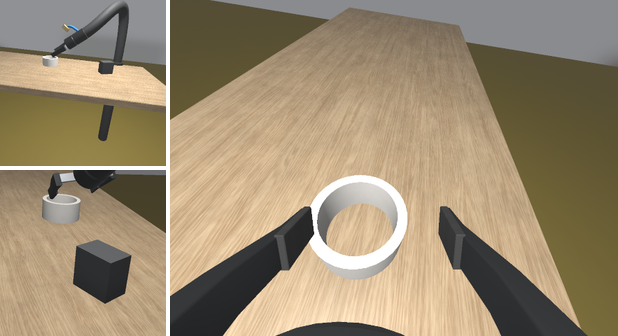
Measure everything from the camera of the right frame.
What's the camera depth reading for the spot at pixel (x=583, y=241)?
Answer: 1.07 m, roughly.
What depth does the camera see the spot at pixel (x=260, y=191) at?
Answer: Roughly 0.23 m from the viewpoint.
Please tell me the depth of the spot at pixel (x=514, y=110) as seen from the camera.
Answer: Approximately 1.98 m.
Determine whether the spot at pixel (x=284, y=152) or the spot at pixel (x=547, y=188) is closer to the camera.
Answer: Going with the spot at pixel (x=284, y=152).
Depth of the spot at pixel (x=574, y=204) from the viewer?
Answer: About 1.24 m.
